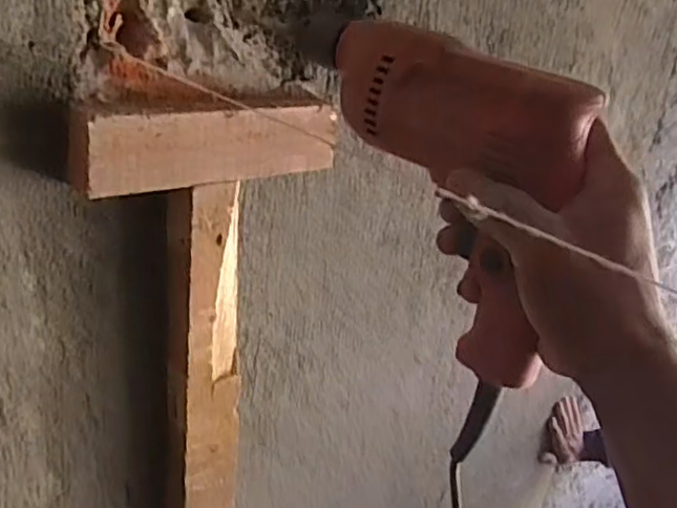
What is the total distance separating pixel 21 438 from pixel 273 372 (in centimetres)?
25.2

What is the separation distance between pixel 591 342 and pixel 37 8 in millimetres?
386

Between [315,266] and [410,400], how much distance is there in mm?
317

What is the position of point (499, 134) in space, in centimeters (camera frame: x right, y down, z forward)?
(8.0, -5.9, 33.4)

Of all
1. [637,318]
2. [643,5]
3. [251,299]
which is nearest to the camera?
[637,318]

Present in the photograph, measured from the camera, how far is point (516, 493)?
1306 millimetres

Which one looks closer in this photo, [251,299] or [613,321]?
[613,321]

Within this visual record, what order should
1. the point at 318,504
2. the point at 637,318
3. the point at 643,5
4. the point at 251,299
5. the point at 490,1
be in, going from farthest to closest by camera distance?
the point at 643,5
the point at 318,504
the point at 490,1
the point at 251,299
the point at 637,318

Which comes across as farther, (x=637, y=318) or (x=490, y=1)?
(x=490, y=1)

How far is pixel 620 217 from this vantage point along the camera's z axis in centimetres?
31.6

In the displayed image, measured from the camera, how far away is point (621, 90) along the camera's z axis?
3.286 feet

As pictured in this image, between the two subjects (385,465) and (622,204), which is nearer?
(622,204)

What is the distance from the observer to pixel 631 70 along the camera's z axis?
1.003m

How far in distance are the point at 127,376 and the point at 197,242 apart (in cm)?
14.4

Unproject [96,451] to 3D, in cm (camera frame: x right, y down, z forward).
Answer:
(-21.2, 17.3, 58.5)

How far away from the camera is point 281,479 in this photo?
0.787m

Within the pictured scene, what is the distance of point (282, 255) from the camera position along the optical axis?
25.65 inches

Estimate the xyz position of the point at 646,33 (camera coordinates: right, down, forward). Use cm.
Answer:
(45.4, -32.6, 99.0)

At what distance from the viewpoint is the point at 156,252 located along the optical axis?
0.550 meters

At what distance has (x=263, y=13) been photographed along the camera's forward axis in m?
0.572

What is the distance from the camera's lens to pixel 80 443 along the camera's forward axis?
57.1 cm

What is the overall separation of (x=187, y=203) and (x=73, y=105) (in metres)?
0.105

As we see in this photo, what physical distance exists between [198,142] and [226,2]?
13.4 cm
